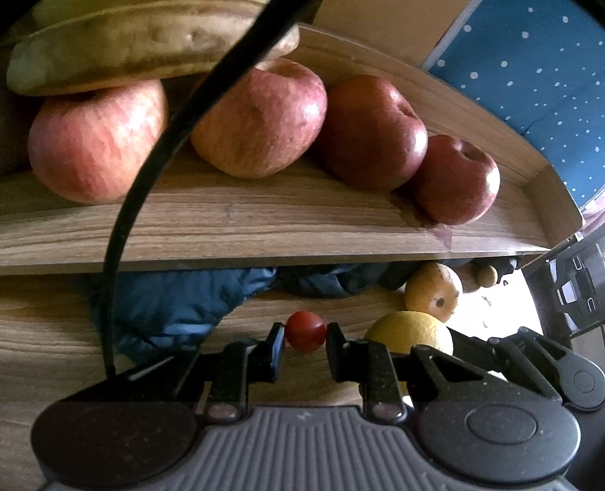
<question>What's the camera-distance offset of point 530,265 beyond point 495,204? Reply in plain English.</question>
<answer>It's 1.281 meters farther away.</answer>
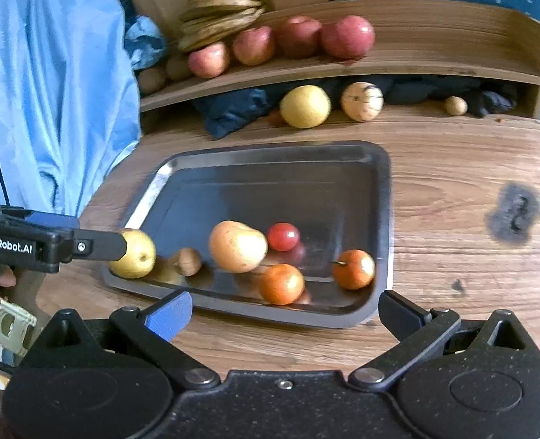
<question>What's the camera-distance offset of point 86,172 beyond point 52,98? Reply in plain English.</question>
<answer>It's 0.086 meters farther away.</answer>
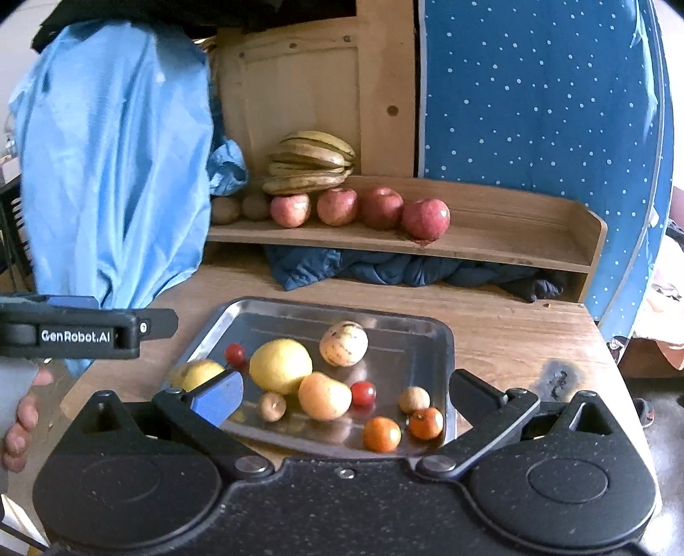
<question>What's the camera-distance offset of point 545,297 beyond point 98,403? Reply in plain English.</question>
<answer>It's 0.362 meters farther away.</answer>
